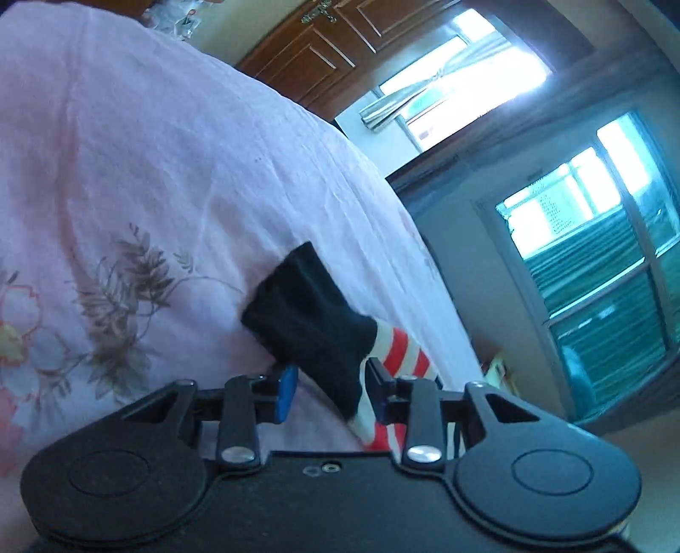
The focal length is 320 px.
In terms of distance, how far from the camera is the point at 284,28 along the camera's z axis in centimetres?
121.6

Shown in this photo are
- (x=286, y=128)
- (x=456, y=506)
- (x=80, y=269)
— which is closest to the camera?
(x=456, y=506)

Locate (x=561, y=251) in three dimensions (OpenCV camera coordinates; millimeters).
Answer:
(2190, -368, 2417)

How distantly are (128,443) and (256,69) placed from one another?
6.181 ft

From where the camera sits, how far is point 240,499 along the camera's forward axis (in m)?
0.05

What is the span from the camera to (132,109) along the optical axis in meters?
0.13

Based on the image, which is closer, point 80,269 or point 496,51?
point 80,269

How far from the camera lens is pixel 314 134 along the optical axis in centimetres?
31.4

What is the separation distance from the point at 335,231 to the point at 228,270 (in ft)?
0.41

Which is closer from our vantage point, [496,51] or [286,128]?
[286,128]

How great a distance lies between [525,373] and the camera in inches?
63.24

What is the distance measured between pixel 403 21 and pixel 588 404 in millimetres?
2852

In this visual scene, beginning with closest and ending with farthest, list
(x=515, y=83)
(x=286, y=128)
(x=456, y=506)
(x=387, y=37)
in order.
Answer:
(x=456, y=506)
(x=286, y=128)
(x=387, y=37)
(x=515, y=83)

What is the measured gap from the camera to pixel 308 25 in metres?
1.24

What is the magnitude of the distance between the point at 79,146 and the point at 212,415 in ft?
0.42

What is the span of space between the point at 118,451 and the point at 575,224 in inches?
133.90

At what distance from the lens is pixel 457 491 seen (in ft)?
0.16

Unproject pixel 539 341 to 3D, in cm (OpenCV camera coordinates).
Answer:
(124.0, 30.5, 156.8)

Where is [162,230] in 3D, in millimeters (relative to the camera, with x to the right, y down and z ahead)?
(-74, -26, 122)

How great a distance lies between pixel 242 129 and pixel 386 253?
19.4cm

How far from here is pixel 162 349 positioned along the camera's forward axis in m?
0.10

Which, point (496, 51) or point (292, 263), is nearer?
point (292, 263)

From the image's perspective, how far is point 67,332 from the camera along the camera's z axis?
75mm
